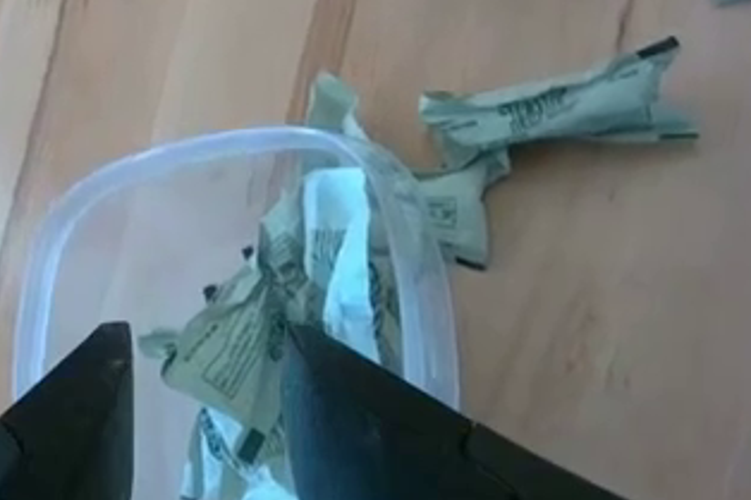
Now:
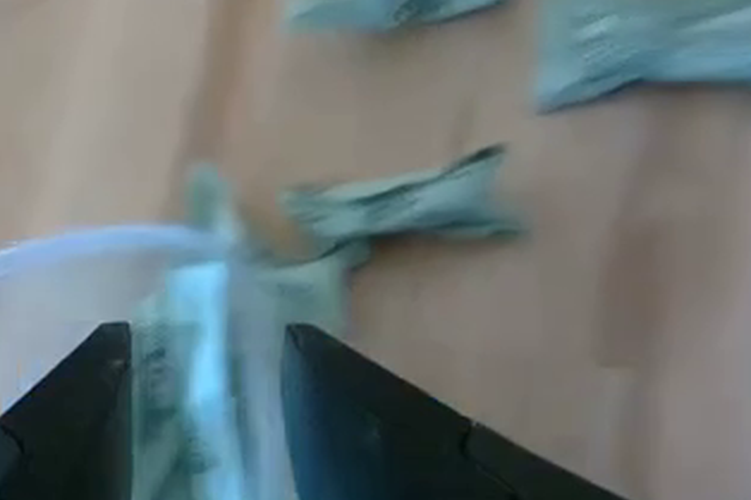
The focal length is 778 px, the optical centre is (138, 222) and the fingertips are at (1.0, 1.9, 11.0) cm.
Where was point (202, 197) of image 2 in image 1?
[327, 108]
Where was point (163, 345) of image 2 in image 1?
[295, 256]
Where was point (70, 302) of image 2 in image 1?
[195, 211]
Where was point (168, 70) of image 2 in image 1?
out of view
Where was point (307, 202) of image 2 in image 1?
[448, 108]
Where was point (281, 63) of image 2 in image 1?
out of view
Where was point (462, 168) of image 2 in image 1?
[627, 67]
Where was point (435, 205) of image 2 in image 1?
[594, 109]
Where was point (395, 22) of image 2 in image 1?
out of view
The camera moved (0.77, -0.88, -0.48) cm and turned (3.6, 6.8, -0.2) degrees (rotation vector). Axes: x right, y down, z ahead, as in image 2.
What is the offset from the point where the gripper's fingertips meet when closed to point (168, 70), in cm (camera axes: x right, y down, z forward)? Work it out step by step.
In image 1: out of view, so can't triangulate
Depth: about 23.1 cm
Right of the camera = (x - centre x) * depth / focal length = (168 - 138) * 23.1 / 778 = 0.9 cm
Down from the camera = (y - centre y) * depth / focal length = (70 - 222) * 23.1 / 778 = -4.5 cm
From the fingertips = (right, down, depth) - fingertips = (0.9, -4.5, 23.1) - (1.0, 1.9, 11.0) = (-0.1, -6.4, 12.1) cm
If I closed now, would that point be between the fingertips? no
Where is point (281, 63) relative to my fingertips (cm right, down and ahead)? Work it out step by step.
In image 1: out of view, so can't triangulate
Depth: about 21.2 cm
Right of the camera = (x - centre x) * depth / focal length = (281 - 138) * 21.2 / 778 = 3.9 cm
Down from the camera = (y - centre y) * depth / focal length = (63 - 222) * 21.2 / 778 = -4.3 cm
From the fingertips = (right, down, depth) - fingertips = (3.9, -4.3, 21.2) - (1.0, 1.9, 11.0) = (2.9, -6.2, 10.2) cm
If I closed now, would that point be between the fingertips? no
